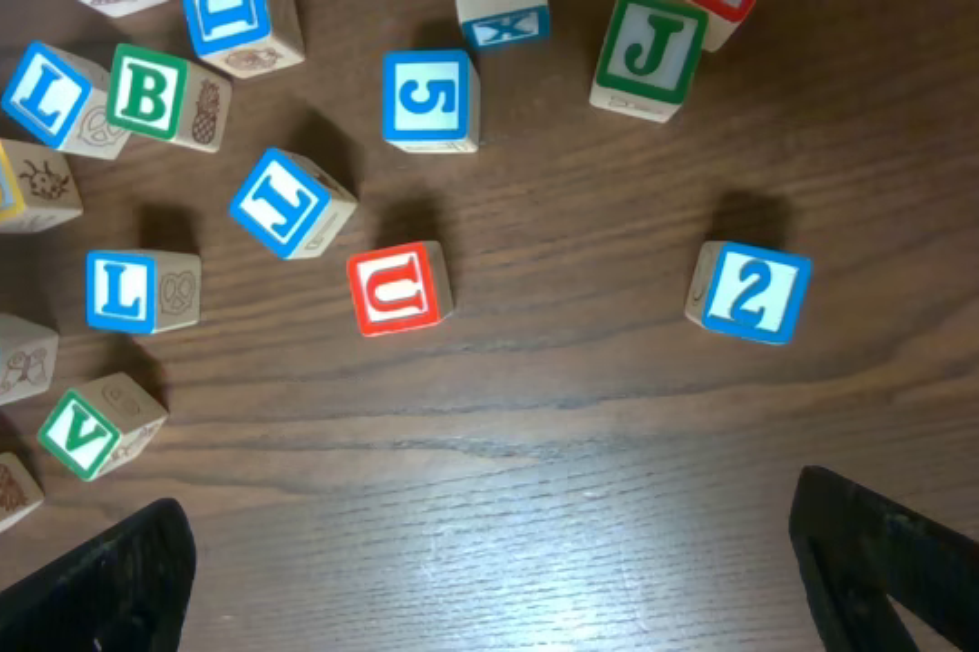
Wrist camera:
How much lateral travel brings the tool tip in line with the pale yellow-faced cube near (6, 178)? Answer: Left by 0.185 metres.
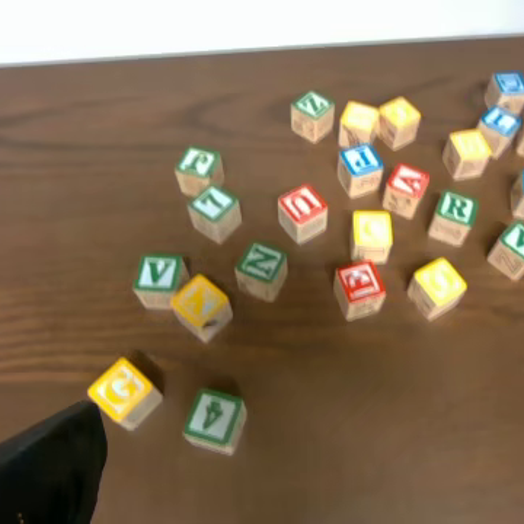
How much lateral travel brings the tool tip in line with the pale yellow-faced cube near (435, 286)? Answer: Right by 0.080 metres.
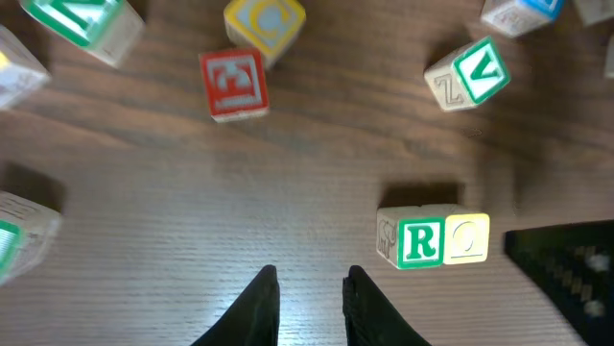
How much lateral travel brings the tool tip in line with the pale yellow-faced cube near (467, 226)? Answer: Right by 0.095 metres.
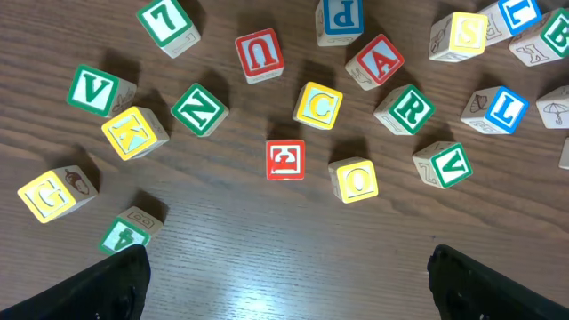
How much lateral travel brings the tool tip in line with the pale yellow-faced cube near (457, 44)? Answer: Right by 0.135 metres.
